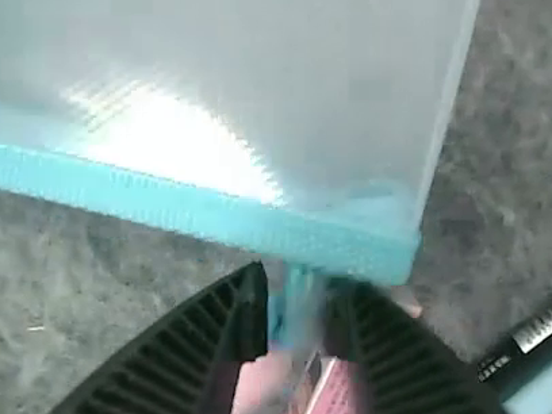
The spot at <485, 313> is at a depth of 15 centimeters.
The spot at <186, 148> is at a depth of 15 centimeters.
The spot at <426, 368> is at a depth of 10 centimeters.
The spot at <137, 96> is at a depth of 15 centimeters.
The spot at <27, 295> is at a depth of 16 centimeters.
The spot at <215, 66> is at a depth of 14 centimeters.
